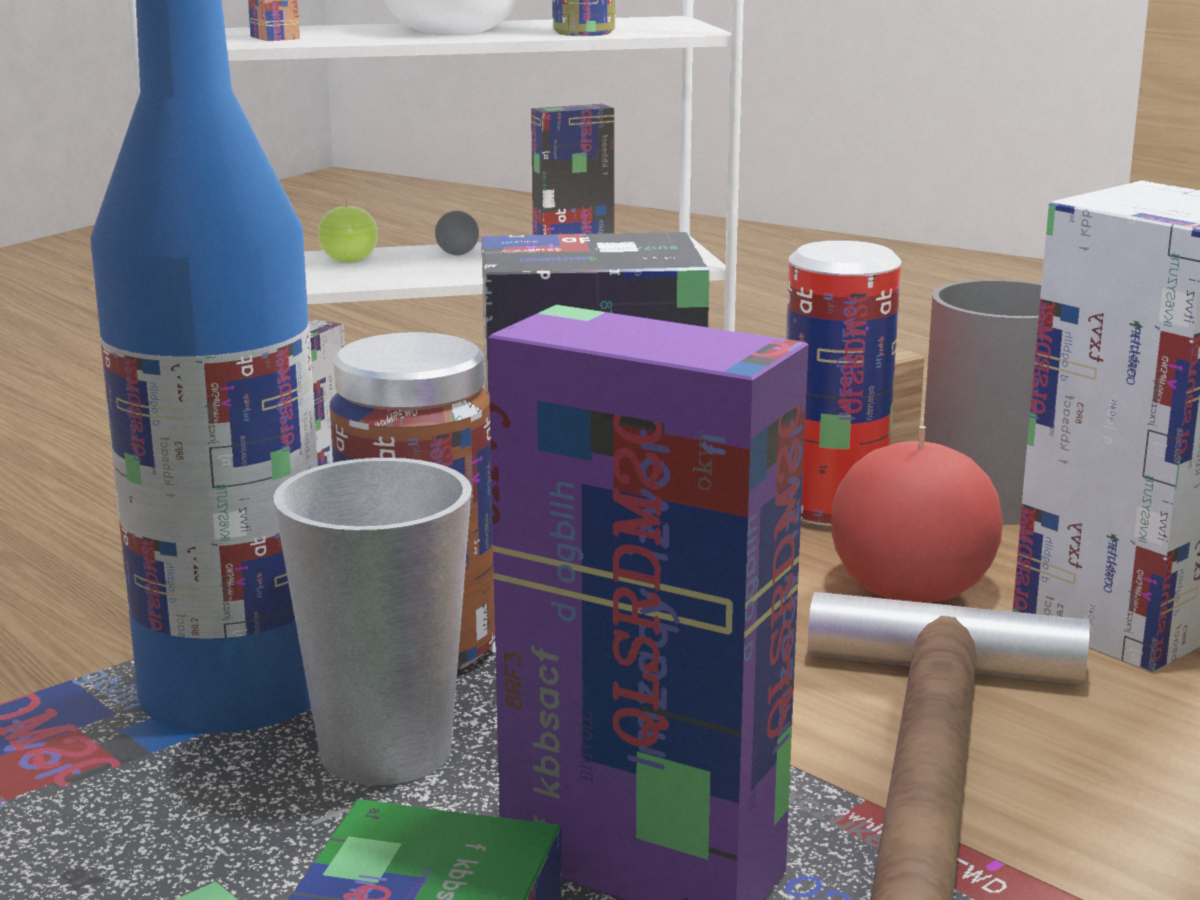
### Give me the direct distance from the cup @ (378, 609) to the box @ (647, 596). I need it in m.
0.118 m

### Which is closer to where the photo was taken from, the can @ (843, 359) or the box @ (647, 596)?
the box

### Measure the can @ (843, 359) to the hammer @ (938, 711), straight line. I need it in m.
0.234 m

### Tell me whether the spot at (500, 531) is closer to the camera than the spot at (169, 697). True or false?
true

### distance camera the hammer @ (938, 711)
I need it in m.
0.623 m

### What's the z-distance of the cup @ (378, 609) from the camera? I need it in m.
0.593 m

### Give me the depth of the spot at (150, 585). I need it in m.
0.647 m

### depth from camera for the spot at (708, 725)
I need it in m.
0.520 m

